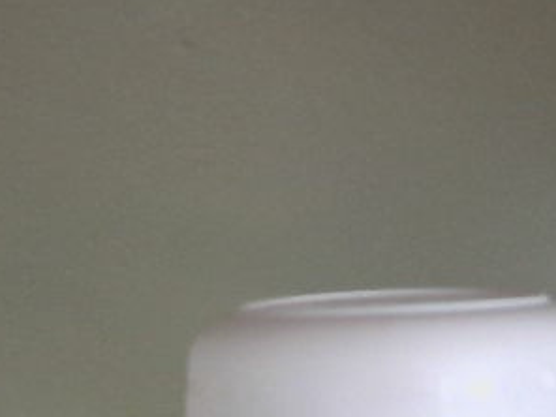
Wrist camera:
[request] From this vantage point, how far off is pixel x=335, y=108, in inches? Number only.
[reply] 11.1
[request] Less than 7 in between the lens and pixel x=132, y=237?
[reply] nope
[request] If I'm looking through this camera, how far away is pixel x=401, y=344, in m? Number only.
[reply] 0.131
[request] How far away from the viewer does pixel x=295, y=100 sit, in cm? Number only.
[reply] 27.9
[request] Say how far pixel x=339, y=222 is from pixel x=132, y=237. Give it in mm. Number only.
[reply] 86
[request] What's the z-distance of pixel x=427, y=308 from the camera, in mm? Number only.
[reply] 140
